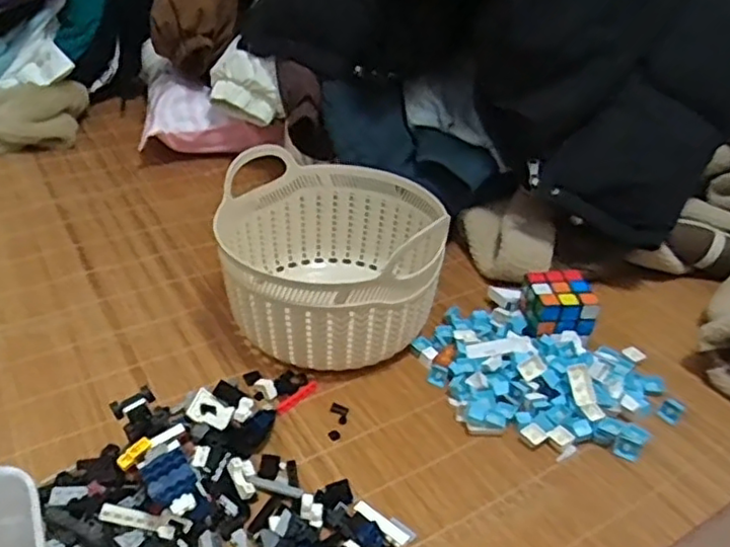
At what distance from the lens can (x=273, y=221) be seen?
0.743 meters

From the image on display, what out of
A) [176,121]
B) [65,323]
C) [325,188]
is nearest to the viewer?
[65,323]

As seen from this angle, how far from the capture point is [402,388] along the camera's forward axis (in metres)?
0.631

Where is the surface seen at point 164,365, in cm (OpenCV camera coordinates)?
(-19.5, 8.9, 64.0)

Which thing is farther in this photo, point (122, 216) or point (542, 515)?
point (122, 216)

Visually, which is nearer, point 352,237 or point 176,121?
point 352,237

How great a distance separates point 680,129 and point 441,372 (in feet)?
1.400

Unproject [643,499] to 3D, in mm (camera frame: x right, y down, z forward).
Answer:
(227, 185, 535)

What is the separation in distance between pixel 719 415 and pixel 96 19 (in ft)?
3.388

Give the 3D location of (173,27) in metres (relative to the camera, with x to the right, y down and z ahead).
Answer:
(-0.274, -0.353, 0.944)

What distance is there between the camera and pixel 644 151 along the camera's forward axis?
79.2 cm

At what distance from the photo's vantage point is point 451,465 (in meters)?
0.553

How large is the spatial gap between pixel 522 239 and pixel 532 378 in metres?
0.204

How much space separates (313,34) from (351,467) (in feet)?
1.982

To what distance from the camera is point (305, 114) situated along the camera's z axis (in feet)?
2.714

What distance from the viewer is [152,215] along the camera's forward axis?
86.1 centimetres

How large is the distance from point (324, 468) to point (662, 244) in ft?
1.560

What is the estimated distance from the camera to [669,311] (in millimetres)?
757

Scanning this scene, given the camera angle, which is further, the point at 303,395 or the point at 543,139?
the point at 543,139

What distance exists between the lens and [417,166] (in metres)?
0.789

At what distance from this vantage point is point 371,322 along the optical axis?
588 millimetres

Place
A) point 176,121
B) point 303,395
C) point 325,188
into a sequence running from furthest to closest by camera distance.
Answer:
point 176,121, point 325,188, point 303,395

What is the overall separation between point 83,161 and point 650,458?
2.797ft
